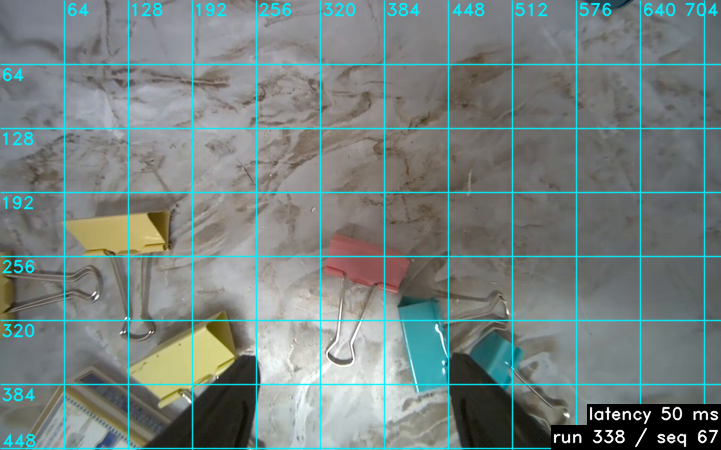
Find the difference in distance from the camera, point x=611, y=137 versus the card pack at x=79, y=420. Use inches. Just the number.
1.3
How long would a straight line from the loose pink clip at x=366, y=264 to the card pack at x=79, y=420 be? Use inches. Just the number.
7.4
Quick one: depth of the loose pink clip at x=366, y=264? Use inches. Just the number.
6.3
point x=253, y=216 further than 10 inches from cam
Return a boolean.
False
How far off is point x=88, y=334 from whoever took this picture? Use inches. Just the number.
6.6
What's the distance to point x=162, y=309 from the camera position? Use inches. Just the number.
6.6
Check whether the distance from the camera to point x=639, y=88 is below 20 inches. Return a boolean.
True
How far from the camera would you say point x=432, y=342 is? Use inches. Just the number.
6.0
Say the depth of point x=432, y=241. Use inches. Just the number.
6.9
